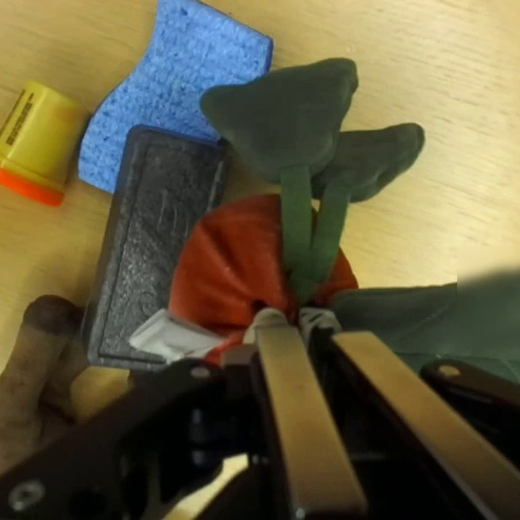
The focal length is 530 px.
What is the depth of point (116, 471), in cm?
8.7
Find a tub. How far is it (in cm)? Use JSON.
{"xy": [40, 137], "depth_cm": 27.9}
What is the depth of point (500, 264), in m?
0.300
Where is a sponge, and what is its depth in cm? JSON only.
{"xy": [174, 79], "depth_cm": 26.3}
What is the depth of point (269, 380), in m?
0.108
